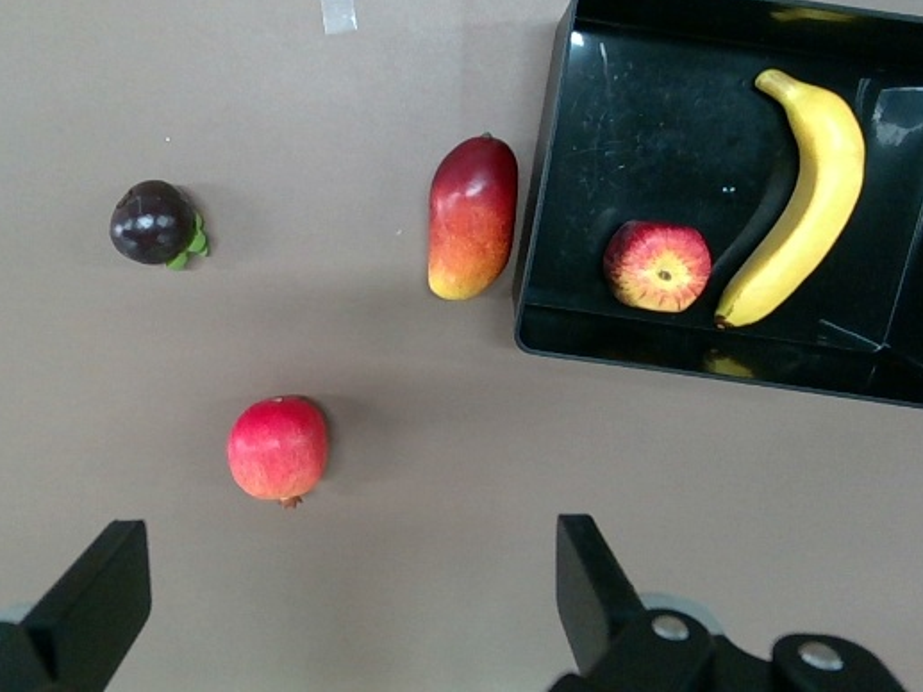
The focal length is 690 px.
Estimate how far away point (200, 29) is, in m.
0.52
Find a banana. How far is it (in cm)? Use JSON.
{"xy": [809, 227], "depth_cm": 50.1}
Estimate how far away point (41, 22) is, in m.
0.52
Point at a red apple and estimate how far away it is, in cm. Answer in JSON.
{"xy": [657, 263], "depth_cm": 48.7}
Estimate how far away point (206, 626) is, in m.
0.62
